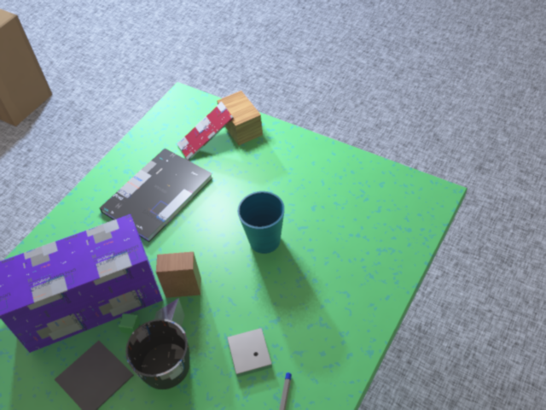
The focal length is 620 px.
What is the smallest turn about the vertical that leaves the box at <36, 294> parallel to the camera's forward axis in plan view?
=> About 71 deg.
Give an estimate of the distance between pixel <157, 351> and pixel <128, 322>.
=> About 65 millimeters.
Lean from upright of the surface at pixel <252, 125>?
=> About 0 deg.
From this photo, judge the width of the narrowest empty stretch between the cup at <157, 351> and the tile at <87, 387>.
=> About 10 millimeters.
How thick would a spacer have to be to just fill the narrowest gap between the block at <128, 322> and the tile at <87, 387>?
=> About 33 millimeters.
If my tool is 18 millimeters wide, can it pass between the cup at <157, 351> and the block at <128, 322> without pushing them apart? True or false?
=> True.
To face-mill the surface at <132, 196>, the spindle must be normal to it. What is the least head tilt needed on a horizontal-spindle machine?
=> About 90 deg.
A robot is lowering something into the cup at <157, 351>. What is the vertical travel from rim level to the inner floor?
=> About 63 millimeters.
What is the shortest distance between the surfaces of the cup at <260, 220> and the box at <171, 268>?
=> About 90 millimeters.
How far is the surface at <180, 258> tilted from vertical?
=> About 90 deg.
